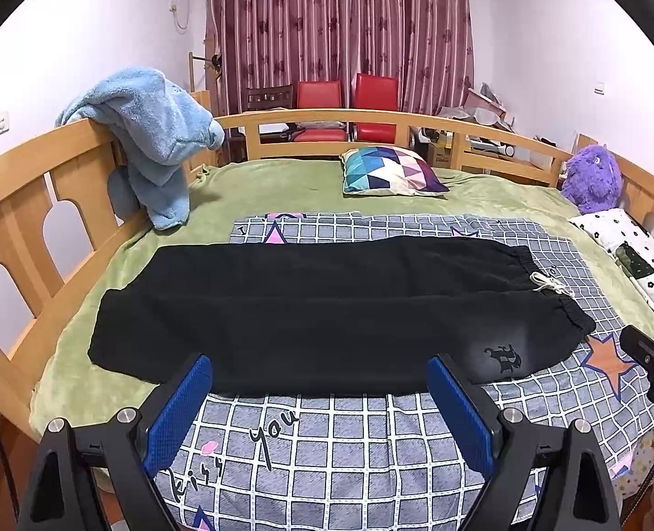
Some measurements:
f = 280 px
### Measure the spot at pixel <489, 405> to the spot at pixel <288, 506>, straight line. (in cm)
About 27.4 cm

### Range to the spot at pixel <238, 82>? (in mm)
About 2046 mm

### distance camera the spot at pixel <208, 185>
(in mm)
About 1021 mm

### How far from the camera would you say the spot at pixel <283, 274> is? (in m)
About 0.547 m

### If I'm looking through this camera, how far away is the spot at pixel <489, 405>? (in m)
About 0.075 m

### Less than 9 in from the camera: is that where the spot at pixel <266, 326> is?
No

